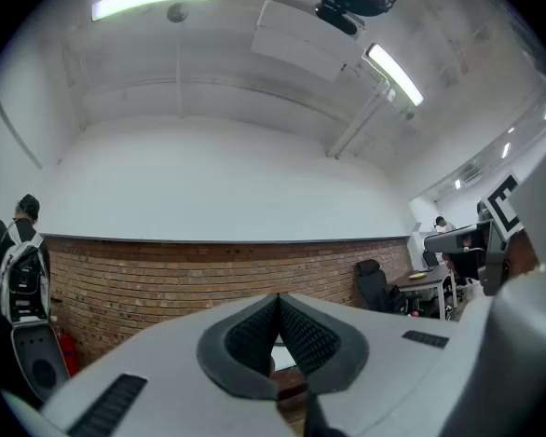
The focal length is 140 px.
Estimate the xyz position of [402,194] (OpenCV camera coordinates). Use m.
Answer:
(2.874, -0.565, 2.429)

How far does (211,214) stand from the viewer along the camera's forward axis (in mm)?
1053

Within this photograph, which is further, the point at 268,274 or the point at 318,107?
the point at 318,107

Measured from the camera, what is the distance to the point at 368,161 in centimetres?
266.2

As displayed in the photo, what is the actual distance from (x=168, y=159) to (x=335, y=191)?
1923mm

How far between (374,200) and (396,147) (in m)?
1.674

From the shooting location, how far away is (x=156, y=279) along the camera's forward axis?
0.830 m

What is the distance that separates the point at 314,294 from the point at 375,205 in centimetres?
176.0

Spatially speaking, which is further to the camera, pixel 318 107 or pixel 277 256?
pixel 318 107

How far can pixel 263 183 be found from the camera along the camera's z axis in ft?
4.484

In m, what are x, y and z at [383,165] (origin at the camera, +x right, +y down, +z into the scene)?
(2.693, -1.332, 2.808)

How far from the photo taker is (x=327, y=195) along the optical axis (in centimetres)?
161.9

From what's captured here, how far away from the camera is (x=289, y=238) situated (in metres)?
1.191

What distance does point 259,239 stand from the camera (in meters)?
1.095

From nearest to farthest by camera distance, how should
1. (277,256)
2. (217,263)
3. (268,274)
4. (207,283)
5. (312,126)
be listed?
(207,283)
(217,263)
(268,274)
(277,256)
(312,126)

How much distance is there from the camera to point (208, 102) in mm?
1430

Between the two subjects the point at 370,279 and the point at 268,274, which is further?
the point at 370,279

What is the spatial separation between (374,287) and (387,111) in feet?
8.832

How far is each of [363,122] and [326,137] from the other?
0.702 metres

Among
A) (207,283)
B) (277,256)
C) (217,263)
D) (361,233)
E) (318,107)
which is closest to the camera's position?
(207,283)

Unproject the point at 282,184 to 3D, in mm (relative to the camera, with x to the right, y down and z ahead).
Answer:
(101, -362, 1450)

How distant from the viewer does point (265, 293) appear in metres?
1.047

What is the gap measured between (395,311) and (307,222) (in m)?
1.306
